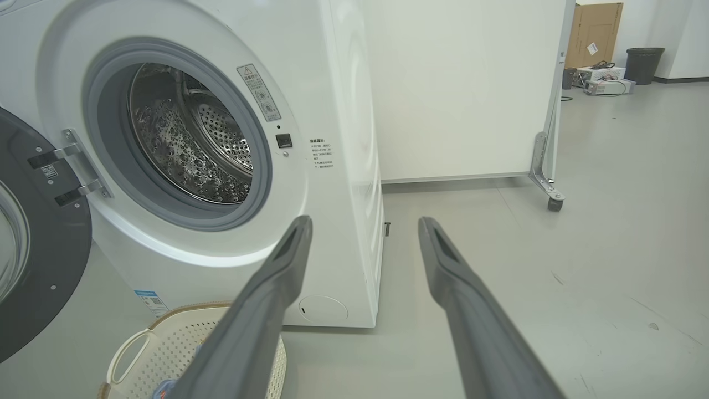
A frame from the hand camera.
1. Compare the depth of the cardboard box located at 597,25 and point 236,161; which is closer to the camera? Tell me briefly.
Going with point 236,161.
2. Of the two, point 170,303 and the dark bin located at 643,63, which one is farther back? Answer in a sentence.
The dark bin located at 643,63 is more distant.
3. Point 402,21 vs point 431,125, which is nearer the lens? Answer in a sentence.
That would be point 402,21.
